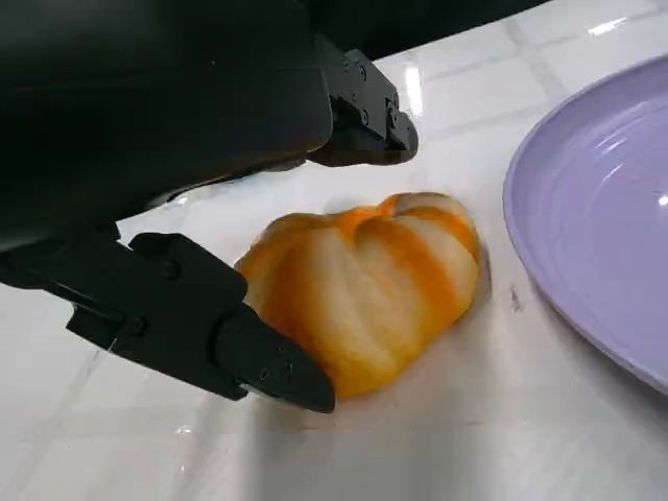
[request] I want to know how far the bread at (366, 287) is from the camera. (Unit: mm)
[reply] 134 millimeters
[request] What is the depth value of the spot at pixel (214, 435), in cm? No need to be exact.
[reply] 16 centimeters
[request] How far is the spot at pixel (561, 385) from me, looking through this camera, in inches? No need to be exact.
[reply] 5 inches
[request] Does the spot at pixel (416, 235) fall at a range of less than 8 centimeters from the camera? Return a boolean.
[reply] false
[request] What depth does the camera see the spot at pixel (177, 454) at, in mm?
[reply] 159 millimeters
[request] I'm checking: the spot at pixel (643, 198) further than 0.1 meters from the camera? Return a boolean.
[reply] true
